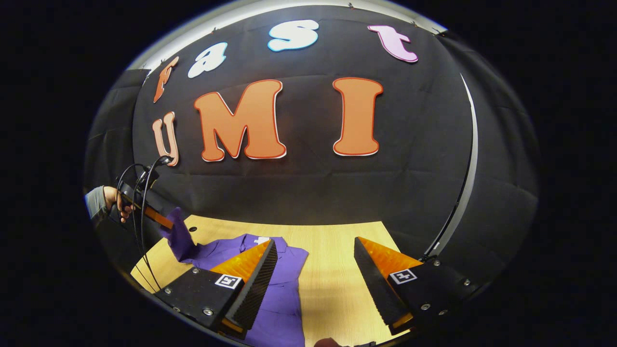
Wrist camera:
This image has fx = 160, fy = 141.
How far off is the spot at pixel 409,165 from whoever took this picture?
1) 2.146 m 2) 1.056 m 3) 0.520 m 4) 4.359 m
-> 3
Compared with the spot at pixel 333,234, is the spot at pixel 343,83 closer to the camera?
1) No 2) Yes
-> 2
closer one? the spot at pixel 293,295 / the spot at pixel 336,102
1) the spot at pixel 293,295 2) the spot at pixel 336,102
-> 1
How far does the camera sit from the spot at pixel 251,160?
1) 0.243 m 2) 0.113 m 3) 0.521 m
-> 3
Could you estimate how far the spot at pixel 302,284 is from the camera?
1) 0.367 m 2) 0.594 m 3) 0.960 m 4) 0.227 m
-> 1
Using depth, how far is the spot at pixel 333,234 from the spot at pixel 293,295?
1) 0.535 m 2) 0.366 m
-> 2
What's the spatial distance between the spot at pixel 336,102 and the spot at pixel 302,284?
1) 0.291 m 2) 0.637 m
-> 2
